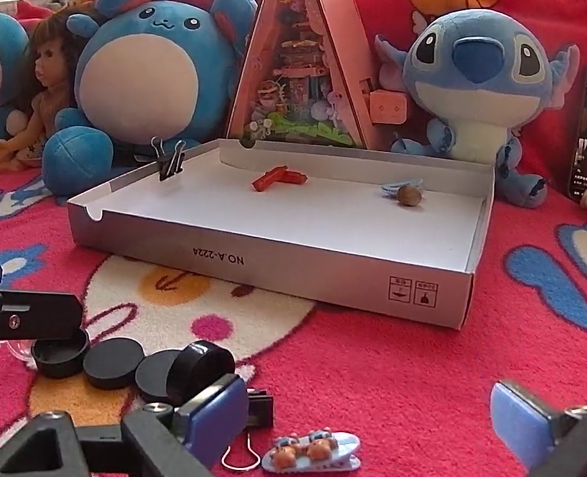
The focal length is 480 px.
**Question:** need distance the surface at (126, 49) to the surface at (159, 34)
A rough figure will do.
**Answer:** 41 mm

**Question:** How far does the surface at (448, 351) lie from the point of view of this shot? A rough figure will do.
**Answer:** 232 mm

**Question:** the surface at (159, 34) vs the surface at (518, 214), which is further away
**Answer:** The surface at (159, 34)

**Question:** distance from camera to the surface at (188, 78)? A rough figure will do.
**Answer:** 500 mm

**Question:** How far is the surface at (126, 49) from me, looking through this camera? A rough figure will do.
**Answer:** 486 mm

